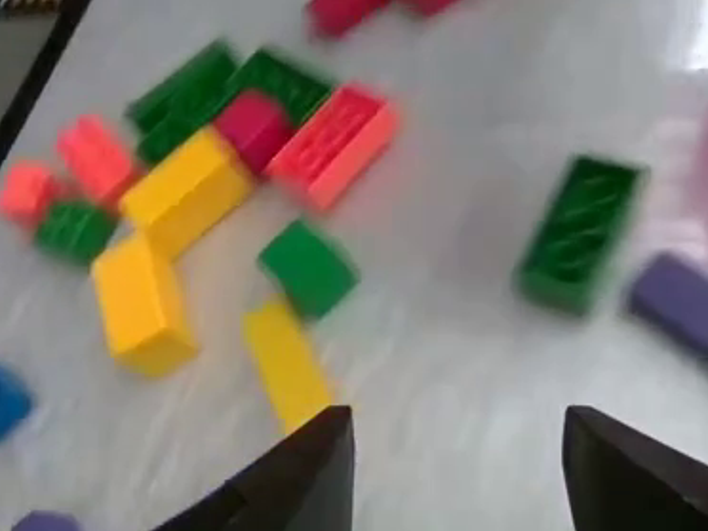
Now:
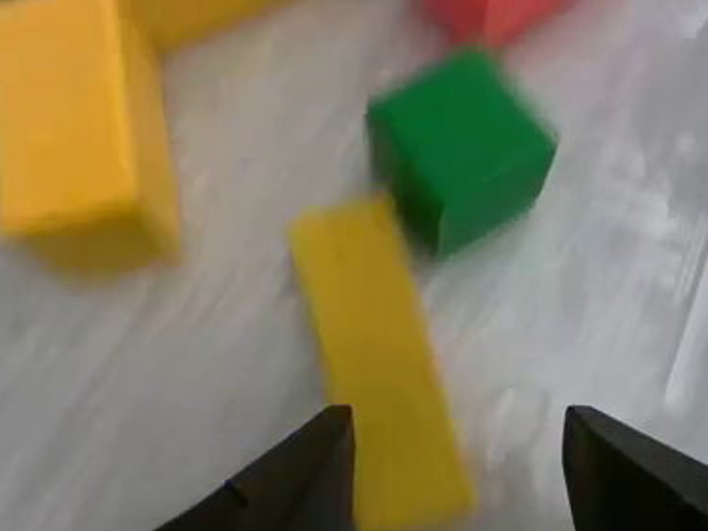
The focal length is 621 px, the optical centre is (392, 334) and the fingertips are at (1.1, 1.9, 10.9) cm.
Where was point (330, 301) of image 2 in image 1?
[265, 359]
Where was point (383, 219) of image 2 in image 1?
[282, 311]
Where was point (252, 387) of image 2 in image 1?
[239, 411]
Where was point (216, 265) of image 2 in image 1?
[212, 354]
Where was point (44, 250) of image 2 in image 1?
[137, 365]
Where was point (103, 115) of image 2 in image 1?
[148, 296]
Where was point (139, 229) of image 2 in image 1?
[173, 343]
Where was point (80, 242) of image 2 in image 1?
[150, 356]
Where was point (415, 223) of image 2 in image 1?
[296, 309]
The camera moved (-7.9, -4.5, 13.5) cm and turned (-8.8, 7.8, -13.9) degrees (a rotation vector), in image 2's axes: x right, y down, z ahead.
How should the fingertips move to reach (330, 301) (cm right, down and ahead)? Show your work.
Match in image 1: (265, 359)
Lens distortion: small
With the camera's turn undone = (265, 359) rotated by (8.8, -7.8, 13.9) degrees = (182, 220)
Parallax in x = 182 - 330 = -148 px
Pixels from centre = 182 - 392 = -210 px
Depth = (focal length · move right - pixels from centre · move ahead) / parallax = (621 · (-7.9) - (-210) · 13.5) / (-148) = (-4905.9 - (-2835)) / (-148) = -2070.9 / (-148) = 14.0 cm
Right of the camera = (x - centre x) · depth / focal length = (330 - 392) · 14.0 / 621 = -1.4 cm
Down from the camera = (y - centre y) · depth / focal length = (301 - 334) · 14.0 / 621 = -0.7 cm
From the fingertips = (right, down, depth) - fingertips = (-1.4, -0.7, 14.0) - (1.1, 1.9, 10.9) = (-2.5, -2.6, 3.1) cm
Between the fingers? no
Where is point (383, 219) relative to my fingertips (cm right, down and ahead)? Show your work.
Match in image 1: (282, 311)
Lens distortion: small
With the camera's turn undone = (282, 311) rotated by (8.8, -7.8, 13.9) degrees = (211, 174)
Parallax in x = 211 - 383 = -172 px
Pixels from centre = 211 - 392 = -181 px
Depth = (focal length · move right - pixels from centre · move ahead) / parallax = (621 · (-7.9) - (-181) · 13.5) / (-172) = (-4905.9 - (-2443.5)) / (-172) = -2462.4 / (-172) = 14.3 cm
Right of the camera = (x - centre x) · depth / focal length = (383 - 392) · 14.3 / 621 = -0.2 cm
Down from the camera = (y - centre y) · depth / focal length = (219 - 334) · 14.3 / 621 = -2.6 cm
From the fingertips = (right, down, depth) - fingertips = (-0.2, -2.6, 14.3) - (1.1, 1.9, 10.9) = (-1.3, -4.5, 3.4) cm
Between the fingers? no
